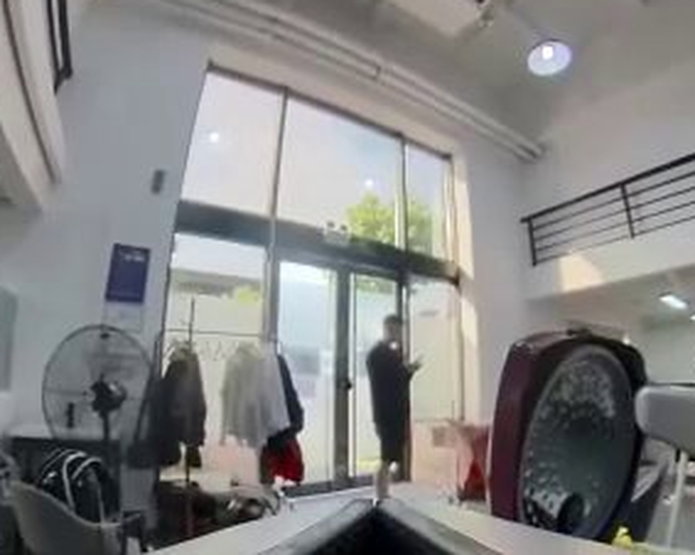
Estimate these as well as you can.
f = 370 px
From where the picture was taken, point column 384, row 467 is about 2.814 m away.
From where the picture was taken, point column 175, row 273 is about 3.088 m away.
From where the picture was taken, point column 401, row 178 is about 4.759 m away.
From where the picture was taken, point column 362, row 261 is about 4.111 m away.
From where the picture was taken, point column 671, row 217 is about 3.533 m away.
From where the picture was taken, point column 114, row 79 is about 2.929 m away.
